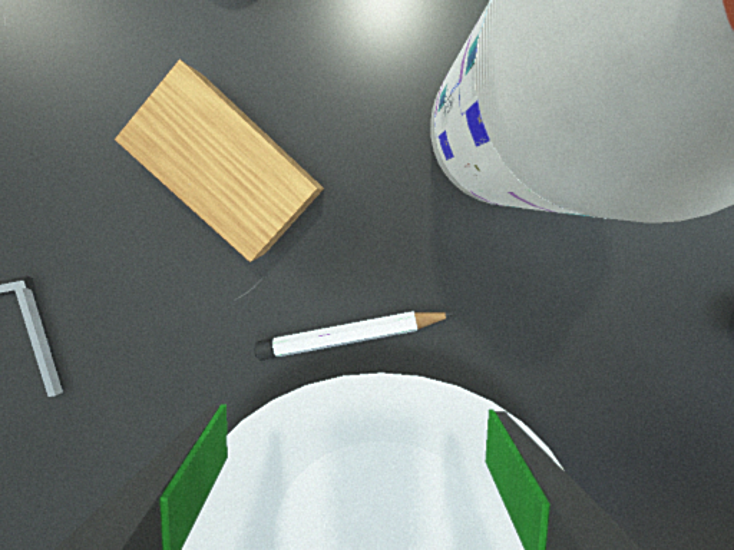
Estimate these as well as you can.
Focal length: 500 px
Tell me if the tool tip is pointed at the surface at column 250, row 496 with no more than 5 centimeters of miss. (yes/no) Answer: No
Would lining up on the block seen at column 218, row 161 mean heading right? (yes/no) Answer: No
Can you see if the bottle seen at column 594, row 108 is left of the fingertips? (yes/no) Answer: No
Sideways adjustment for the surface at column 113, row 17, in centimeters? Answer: My estimate is 9.6 centimeters left.
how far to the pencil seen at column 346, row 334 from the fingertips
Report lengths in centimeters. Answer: 8.9 centimeters away.
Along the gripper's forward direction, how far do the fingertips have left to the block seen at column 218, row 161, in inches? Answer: About 3.0 inches along the axis.
